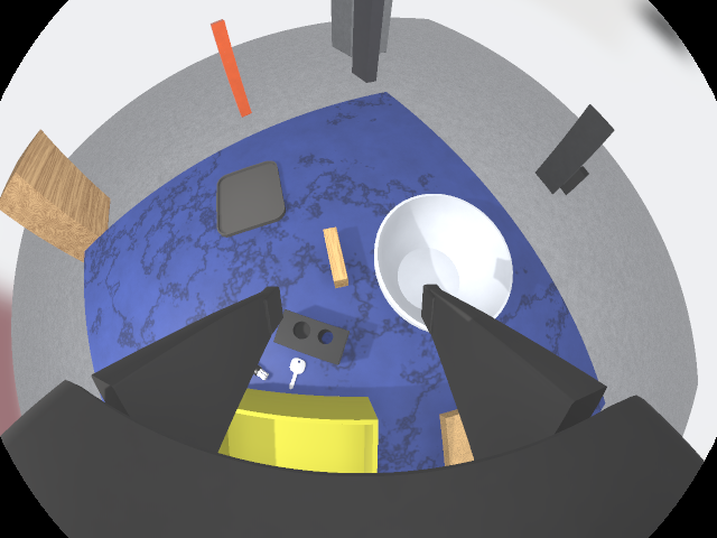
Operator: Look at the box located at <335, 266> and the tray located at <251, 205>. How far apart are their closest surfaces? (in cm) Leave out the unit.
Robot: 9.4
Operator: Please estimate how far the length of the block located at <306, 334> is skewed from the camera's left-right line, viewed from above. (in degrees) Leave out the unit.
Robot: 17
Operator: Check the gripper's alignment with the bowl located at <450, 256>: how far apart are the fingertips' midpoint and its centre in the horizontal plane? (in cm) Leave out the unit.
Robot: 16.0
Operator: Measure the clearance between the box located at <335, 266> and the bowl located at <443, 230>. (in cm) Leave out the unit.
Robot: 4.5
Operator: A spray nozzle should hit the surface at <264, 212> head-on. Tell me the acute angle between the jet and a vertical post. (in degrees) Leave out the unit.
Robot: 1
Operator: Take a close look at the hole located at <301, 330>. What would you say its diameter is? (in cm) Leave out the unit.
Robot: 2.4
